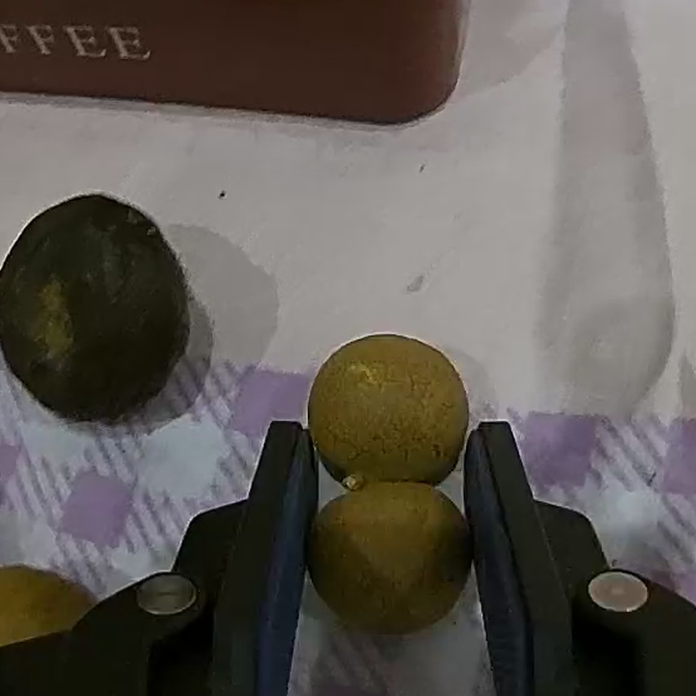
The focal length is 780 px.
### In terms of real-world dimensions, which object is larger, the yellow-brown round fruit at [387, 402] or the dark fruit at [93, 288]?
the dark fruit

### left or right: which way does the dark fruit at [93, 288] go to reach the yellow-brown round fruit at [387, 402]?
right

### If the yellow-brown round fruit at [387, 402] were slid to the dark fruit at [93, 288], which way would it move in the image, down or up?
up

